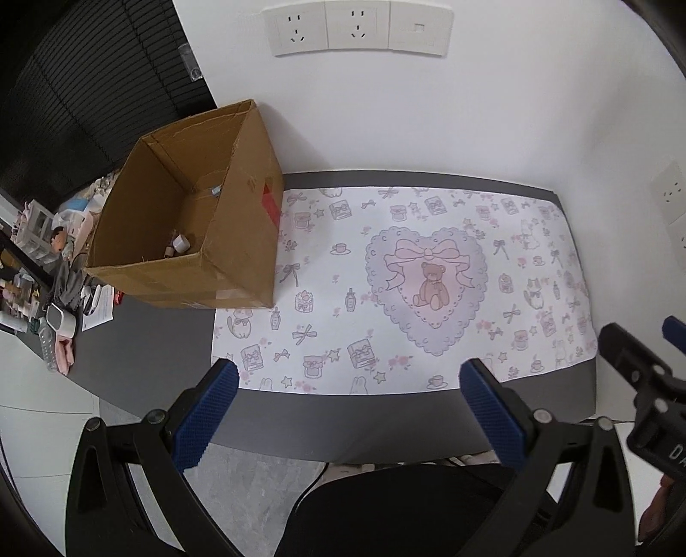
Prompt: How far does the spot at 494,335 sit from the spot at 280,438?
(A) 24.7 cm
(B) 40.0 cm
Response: (B) 40.0 cm

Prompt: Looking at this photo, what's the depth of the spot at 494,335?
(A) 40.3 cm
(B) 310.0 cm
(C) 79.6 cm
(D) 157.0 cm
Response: (A) 40.3 cm

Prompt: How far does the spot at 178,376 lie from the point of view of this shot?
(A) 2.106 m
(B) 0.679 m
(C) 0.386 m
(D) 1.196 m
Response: (C) 0.386 m

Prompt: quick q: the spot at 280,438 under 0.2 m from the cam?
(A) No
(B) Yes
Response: (A) No

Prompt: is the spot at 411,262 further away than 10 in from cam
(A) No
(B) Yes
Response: (B) Yes

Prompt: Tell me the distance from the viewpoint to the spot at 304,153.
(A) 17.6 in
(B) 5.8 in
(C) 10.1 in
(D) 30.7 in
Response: (A) 17.6 in

